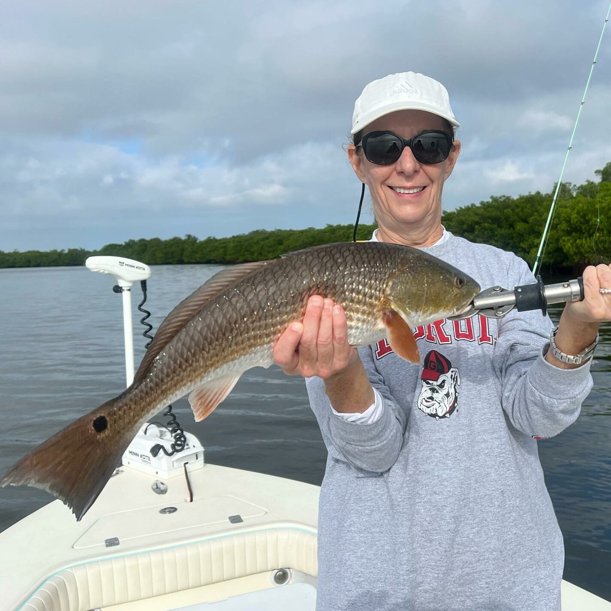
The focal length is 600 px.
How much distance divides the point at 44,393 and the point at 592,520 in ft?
43.7

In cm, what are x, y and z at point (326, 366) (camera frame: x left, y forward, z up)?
(-7, 209, -21)

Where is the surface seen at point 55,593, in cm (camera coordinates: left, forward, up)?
(147, 350, -169)

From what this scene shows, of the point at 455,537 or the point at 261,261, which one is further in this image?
the point at 261,261

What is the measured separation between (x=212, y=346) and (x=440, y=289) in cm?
94

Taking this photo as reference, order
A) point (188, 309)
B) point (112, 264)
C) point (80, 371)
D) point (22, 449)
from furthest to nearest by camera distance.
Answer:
point (80, 371), point (22, 449), point (112, 264), point (188, 309)

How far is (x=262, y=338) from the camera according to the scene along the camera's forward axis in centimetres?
235

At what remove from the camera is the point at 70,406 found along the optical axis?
14531mm

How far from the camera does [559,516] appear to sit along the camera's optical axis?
846 cm

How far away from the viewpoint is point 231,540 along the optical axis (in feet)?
13.1

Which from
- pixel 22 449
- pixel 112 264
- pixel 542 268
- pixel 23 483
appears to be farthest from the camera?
pixel 542 268

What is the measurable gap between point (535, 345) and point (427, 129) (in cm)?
97

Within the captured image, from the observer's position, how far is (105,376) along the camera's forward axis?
17.1 m

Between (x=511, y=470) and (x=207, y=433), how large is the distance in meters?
10.8

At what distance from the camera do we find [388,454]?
6.85ft

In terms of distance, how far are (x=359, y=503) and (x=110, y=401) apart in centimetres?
102

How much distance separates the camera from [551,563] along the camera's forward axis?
211 centimetres

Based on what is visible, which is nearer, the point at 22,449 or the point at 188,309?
the point at 188,309

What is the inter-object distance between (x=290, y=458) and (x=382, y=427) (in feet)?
30.6

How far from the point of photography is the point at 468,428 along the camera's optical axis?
6.97 ft

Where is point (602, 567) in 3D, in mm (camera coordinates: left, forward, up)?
(-3617, 7270, -3199)

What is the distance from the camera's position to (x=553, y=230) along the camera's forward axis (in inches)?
1778

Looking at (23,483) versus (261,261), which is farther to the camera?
(261,261)
